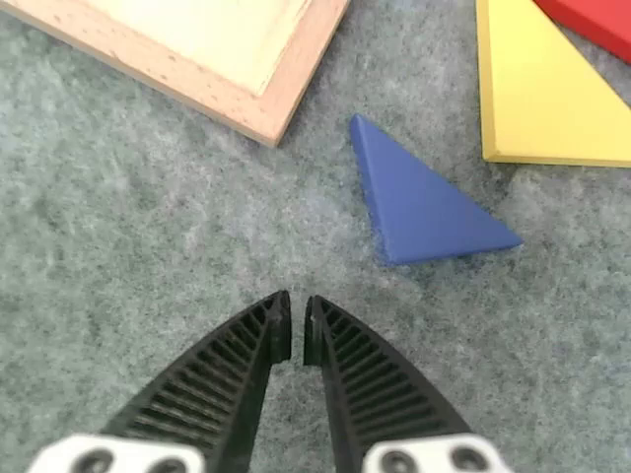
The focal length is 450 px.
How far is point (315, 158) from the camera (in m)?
0.146
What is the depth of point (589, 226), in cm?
16.1
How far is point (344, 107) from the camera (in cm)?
14.9
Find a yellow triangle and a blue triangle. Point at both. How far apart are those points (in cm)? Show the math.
Yellow triangle: at (547, 89), depth ~ 15.6 cm
Blue triangle: at (419, 203), depth ~ 14.1 cm
Offset in the image plane ~ 6.3 cm
Depth offset = 15.6 - 14.1 = 1.5 cm
Straight-line distance = sqrt(offset in the image plane**2 + depth offset**2) = sqrt(6.3**2 + 1.5**2) = 6.5 cm
